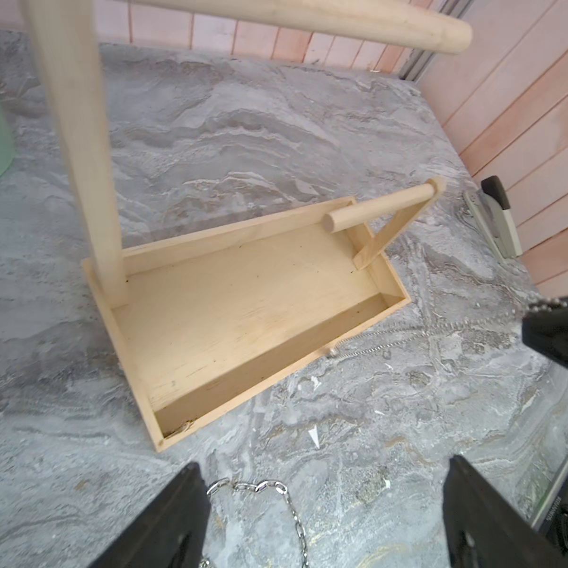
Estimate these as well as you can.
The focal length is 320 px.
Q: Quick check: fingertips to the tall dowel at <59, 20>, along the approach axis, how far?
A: ~2.1 inches
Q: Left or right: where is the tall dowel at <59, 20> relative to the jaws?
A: left
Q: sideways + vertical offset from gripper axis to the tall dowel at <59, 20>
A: 3.0 inches to the left, 4.4 inches up
